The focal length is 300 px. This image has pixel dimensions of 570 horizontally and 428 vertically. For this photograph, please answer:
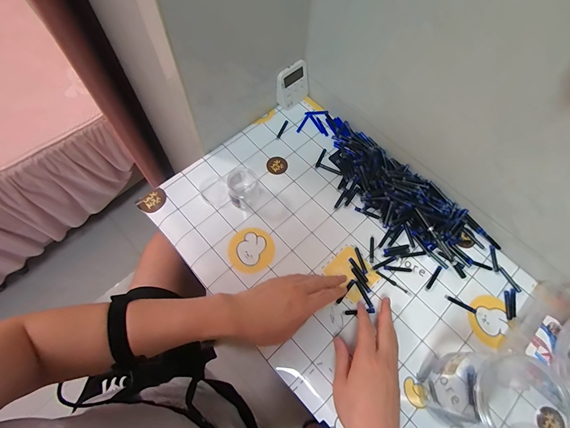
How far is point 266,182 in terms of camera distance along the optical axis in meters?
0.565

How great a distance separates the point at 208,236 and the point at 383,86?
1.365 feet

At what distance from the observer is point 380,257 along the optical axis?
52.1 centimetres

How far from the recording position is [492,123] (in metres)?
0.442

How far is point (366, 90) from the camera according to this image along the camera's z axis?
0.579m

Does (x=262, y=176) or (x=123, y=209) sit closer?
(x=262, y=176)

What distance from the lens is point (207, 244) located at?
51.1cm

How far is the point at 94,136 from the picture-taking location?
89.7 centimetres

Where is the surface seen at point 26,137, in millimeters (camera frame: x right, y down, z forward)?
(-753, -222, 879)

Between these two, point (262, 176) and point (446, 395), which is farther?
point (262, 176)

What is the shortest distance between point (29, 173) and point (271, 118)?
70.7 cm

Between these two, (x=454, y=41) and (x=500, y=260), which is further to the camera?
(x=500, y=260)

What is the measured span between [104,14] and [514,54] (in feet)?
2.173

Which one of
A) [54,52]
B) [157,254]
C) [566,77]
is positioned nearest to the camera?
[566,77]

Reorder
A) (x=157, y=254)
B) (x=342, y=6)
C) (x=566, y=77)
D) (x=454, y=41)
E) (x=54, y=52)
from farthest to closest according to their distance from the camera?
1. (x=54, y=52)
2. (x=157, y=254)
3. (x=342, y=6)
4. (x=454, y=41)
5. (x=566, y=77)

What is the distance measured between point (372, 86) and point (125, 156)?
0.830 m

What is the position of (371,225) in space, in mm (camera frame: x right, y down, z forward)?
(156, 21, 547)

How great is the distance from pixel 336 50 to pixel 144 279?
0.608 m

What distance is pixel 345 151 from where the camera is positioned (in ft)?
1.980

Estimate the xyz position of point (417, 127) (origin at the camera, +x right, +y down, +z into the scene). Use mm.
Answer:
(240, -156, 547)

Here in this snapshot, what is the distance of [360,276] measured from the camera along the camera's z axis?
507mm

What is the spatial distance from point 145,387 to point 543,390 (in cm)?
61.6

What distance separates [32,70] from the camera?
2.965ft
